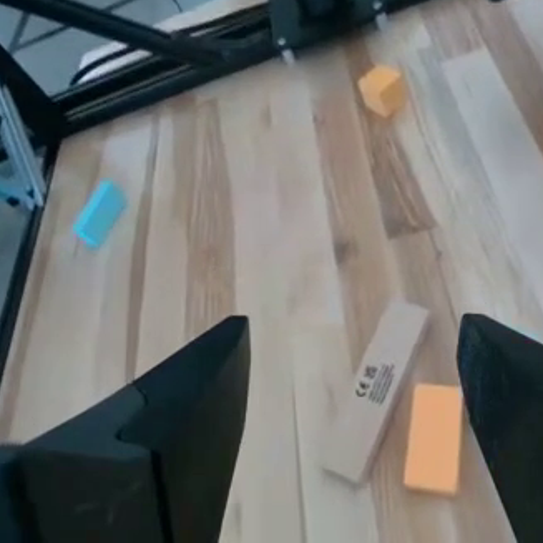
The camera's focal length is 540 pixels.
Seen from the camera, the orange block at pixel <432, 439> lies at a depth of 32 centimeters.
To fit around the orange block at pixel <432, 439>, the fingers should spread 3 centimeters.
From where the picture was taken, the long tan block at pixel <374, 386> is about 35 centimeters away.
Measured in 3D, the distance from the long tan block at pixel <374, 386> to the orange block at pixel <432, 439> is 5 centimeters.
